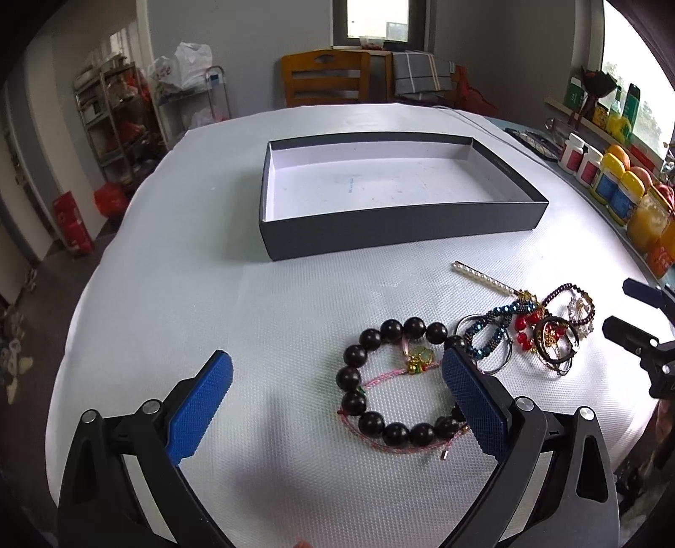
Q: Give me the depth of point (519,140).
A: I'd estimate 45.3 cm.
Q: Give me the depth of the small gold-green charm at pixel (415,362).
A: I'd estimate 14.8 cm.
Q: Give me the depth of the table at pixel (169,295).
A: I'd estimate 19.0 cm.
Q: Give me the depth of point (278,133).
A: I'd estimate 40.7 cm.
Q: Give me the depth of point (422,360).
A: I'd estimate 14.7 cm.
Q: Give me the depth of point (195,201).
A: I'd estimate 27.8 cm.
